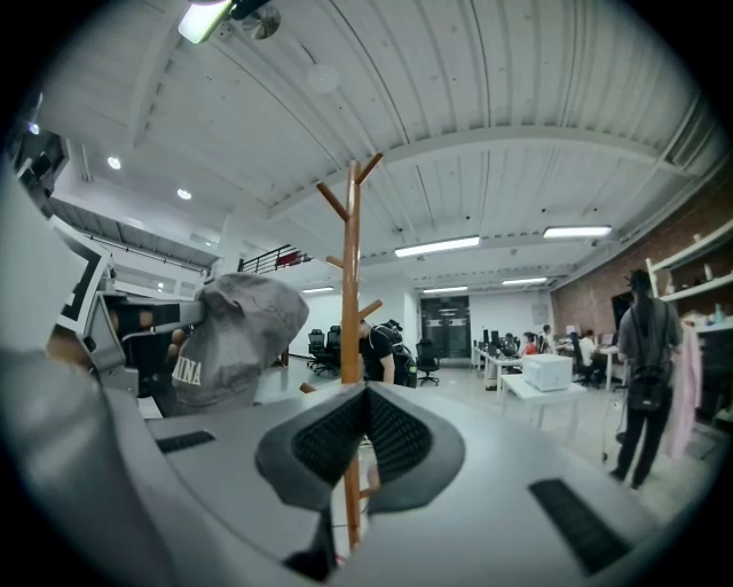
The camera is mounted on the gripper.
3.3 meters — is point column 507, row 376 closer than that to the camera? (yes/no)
Yes
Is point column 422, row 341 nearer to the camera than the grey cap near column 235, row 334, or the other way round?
The grey cap near column 235, row 334
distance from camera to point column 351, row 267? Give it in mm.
327 millimeters
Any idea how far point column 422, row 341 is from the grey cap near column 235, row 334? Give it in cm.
455.5 centimeters
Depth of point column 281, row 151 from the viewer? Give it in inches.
48.6 inches
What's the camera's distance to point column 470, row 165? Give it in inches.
52.3 inches
